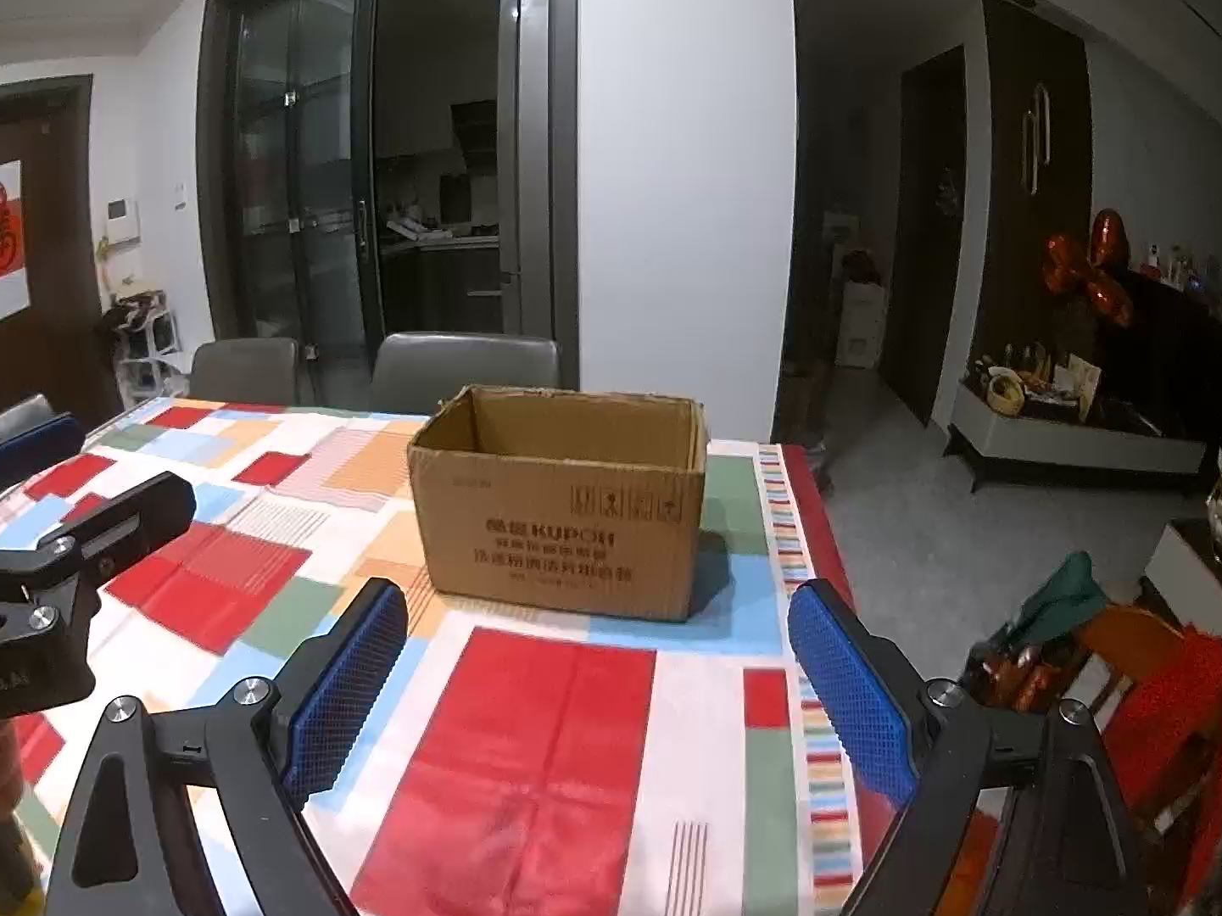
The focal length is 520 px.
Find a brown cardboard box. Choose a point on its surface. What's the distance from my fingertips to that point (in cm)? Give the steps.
Where the fingertips would meet: pixel (603, 576), depth ≈ 12.9 cm
Brown cardboard box: pixel (564, 500), depth ≈ 38.9 cm
Forward = object depth - fingertip depth = 38.9 - 12.9 = 26.0 cm
Right of the fingertips ≈ -2.7 cm
Down from the fingertips ≈ 1.5 cm
Total distance = sqrt(forward^2 + right^2 + down^2) = sqrt(26.0^2 + (-2.7)^2 + 1.5^2) = 26.2 cm
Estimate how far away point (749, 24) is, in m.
1.05
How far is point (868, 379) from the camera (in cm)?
317.1
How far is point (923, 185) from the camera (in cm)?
242.1
